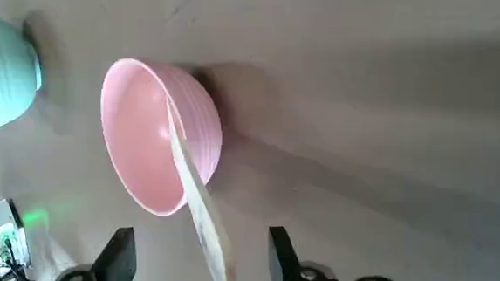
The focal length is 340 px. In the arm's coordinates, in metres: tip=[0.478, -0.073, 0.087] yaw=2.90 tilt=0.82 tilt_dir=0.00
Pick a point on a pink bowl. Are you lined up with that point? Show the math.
Pink bowl: pixel (138, 88)
Spot straight below the gripper: (311, 175)
Error right in the image ≈ -0.149 m
Error up in the image ≈ 0.040 m
Image right, in the arm's axes = (cos(yaw), sin(yaw)) = (cos(2.90), sin(2.90)) = (-0.971, 0.239)
Image up, in the arm's axes = (-sin(yaw), cos(yaw)) = (-0.239, -0.971)
Move = error right × image right + error up × image up = -0.149 × (-0.971, 0.239) + 0.040 × (-0.239, -0.971) = (0.135, -0.074) m
Target = tip + move = (0.478, -0.073) + (0.135, -0.074) = (0.613, -0.147) m
Length of the move = √(0.135² + (-0.074)²) = 0.154 m
Lined up (within 0.02 m)? 0.154 ≥ 0.02, so no
